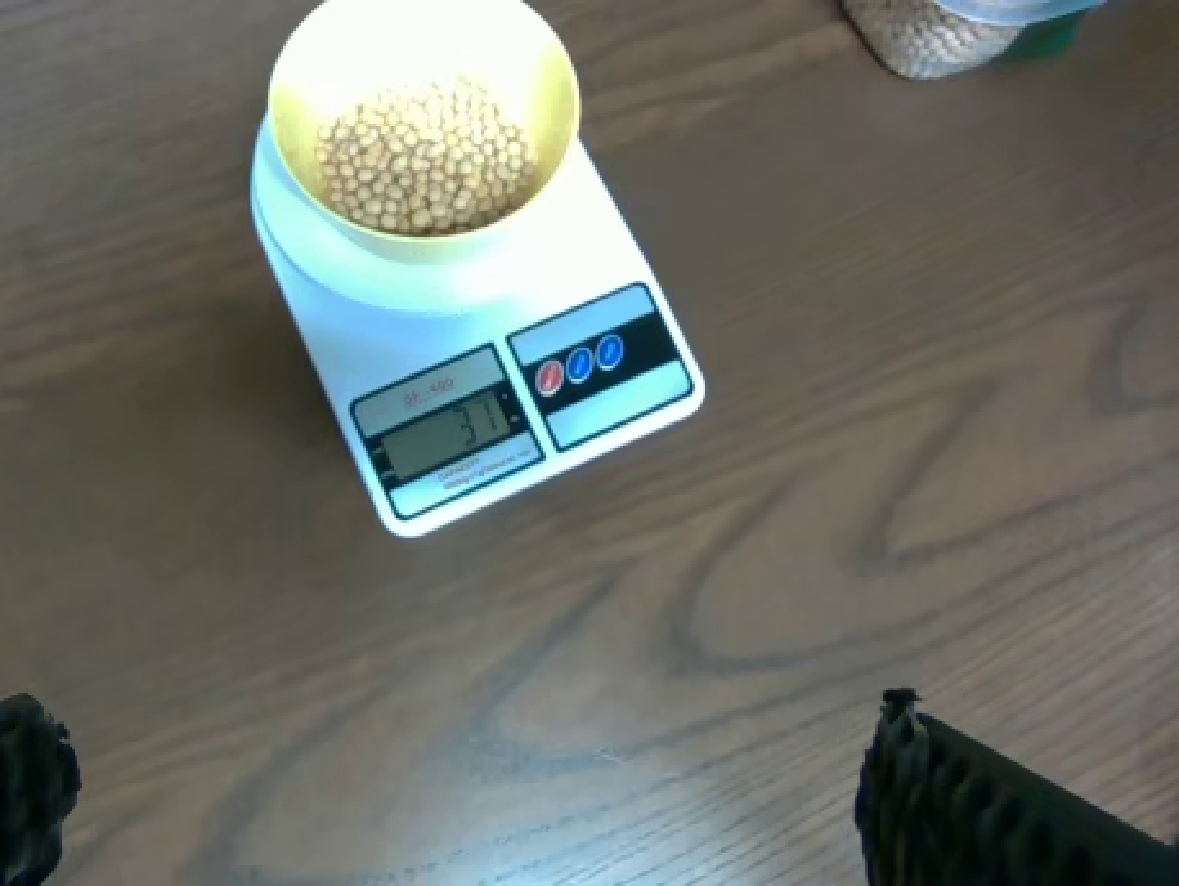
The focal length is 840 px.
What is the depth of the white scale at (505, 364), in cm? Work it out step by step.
Real size ~ 14.9 cm
Edge pixels: (306, 346), (615, 210)
Size in the image = sqrt((615 - 306)**2 + (346 - 210)**2) = 338 px
Depth = focal length * real size / size in the image = 840 * 14.9 / 338 = 37.0 cm
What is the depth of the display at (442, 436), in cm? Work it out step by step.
Real size ~ 5.1 cm
Edge pixels: (390, 460), (501, 411)
Size in the image = sqrt((501 - 390)**2 + (460 - 411)**2) = 121 px
Depth = focal length * real size / size in the image = 840 * 5.1 / 121 = 35.4 cm
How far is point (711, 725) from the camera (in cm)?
34.3
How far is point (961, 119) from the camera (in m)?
0.416
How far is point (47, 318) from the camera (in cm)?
38.2
